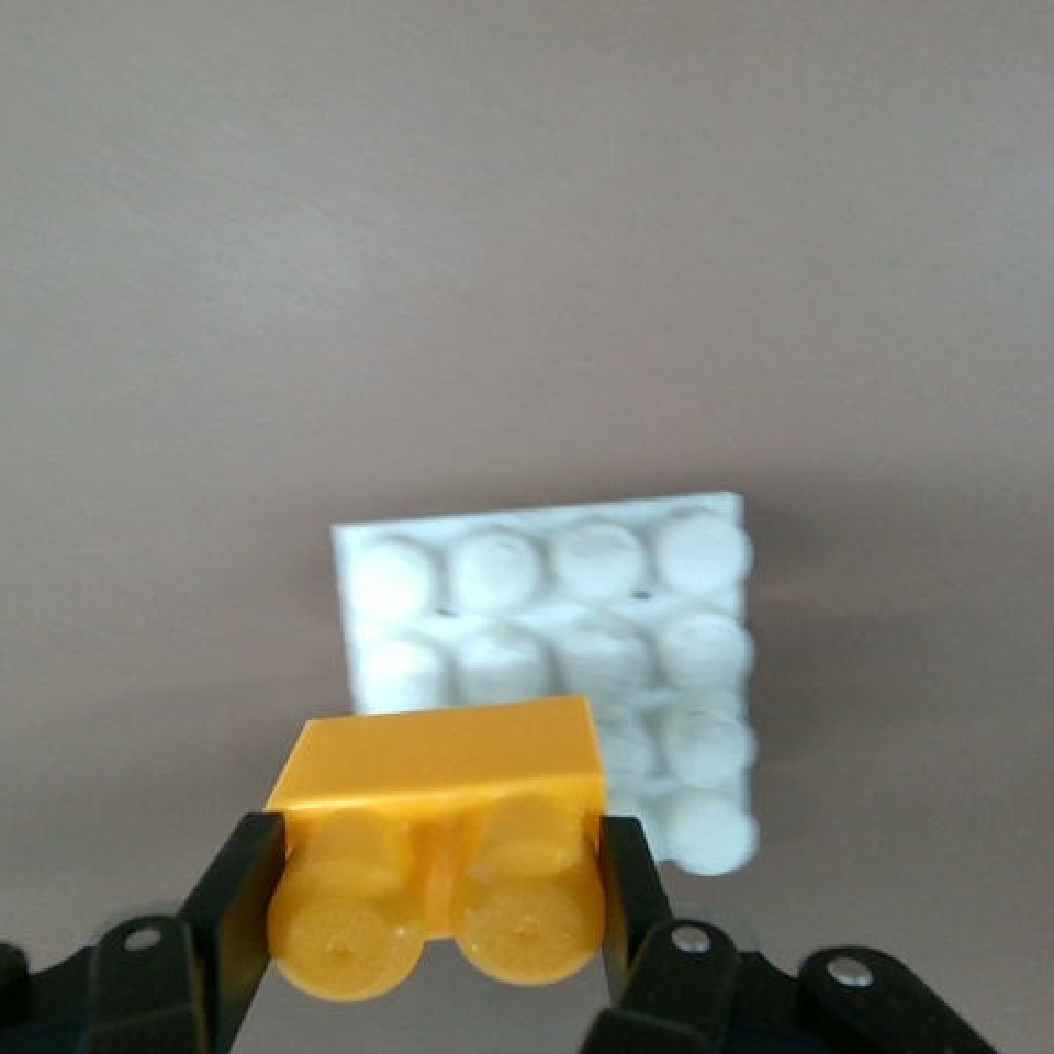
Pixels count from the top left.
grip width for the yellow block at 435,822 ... 0.05 meters
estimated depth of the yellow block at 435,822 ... 0.15 meters
